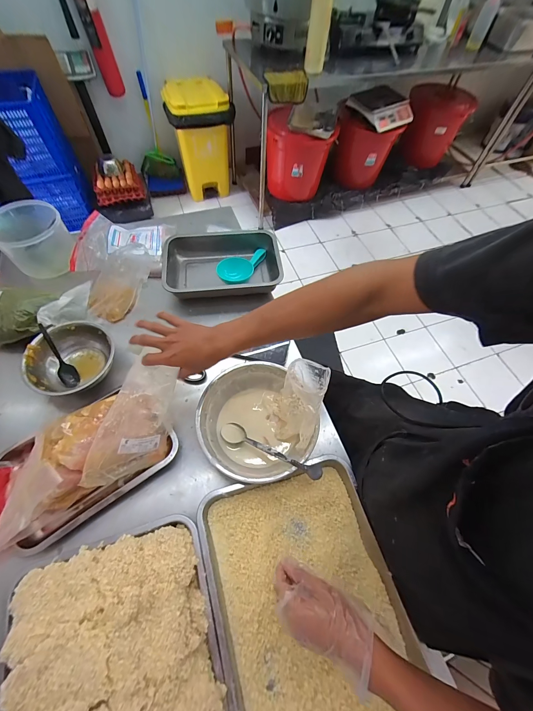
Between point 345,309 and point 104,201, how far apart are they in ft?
7.333

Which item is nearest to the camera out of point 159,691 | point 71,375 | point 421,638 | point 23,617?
point 159,691

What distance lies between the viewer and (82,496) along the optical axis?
20.95 inches

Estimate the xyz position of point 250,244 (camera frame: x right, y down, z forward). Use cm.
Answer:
(-4.7, -32.1, 82.8)

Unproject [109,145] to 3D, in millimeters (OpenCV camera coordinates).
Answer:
(-1192, -1596, 2168)

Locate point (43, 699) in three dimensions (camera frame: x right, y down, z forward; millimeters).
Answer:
(-269, 414, 344)

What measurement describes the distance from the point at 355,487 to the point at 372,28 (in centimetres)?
230.4

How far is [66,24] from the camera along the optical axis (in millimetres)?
1659

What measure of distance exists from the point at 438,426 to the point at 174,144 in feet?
8.833

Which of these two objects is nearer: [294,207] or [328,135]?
[328,135]

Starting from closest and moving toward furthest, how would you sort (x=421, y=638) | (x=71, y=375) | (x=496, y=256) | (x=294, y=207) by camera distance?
(x=496, y=256) < (x=421, y=638) < (x=71, y=375) < (x=294, y=207)

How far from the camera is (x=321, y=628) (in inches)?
14.36

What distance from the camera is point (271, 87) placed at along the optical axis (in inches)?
57.76

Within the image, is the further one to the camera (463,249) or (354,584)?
(354,584)

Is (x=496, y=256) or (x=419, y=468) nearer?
(x=496, y=256)

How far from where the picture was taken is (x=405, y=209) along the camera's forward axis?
7.176 feet

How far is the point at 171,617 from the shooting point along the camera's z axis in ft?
1.298

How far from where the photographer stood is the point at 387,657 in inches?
13.03

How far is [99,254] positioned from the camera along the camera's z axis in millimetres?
745

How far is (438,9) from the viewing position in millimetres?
1461

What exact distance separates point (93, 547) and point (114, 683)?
17.1 centimetres

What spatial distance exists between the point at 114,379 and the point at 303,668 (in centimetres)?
63.9

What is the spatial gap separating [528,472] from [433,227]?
8.050ft
